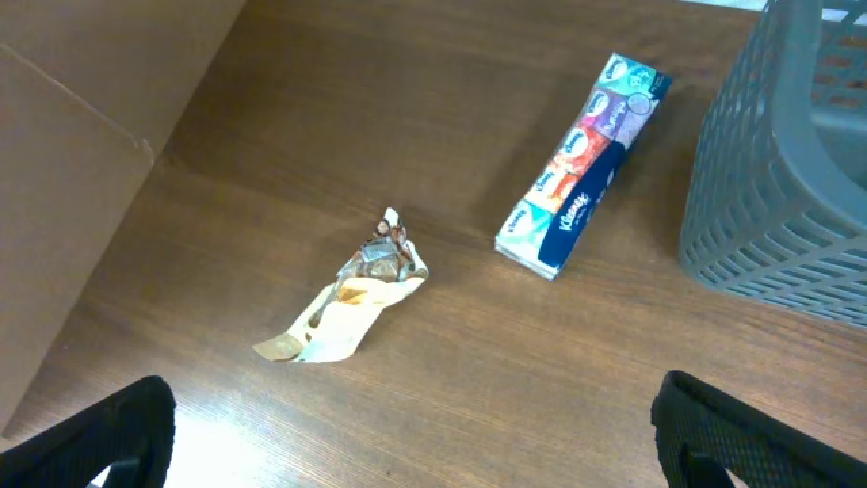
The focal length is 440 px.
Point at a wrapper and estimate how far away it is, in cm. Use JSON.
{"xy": [384, 273], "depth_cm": 45.1}
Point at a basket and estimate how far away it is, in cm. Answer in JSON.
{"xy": [775, 221], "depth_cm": 26.7}
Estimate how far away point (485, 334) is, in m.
0.484
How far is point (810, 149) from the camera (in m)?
0.214
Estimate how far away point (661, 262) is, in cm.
48.3
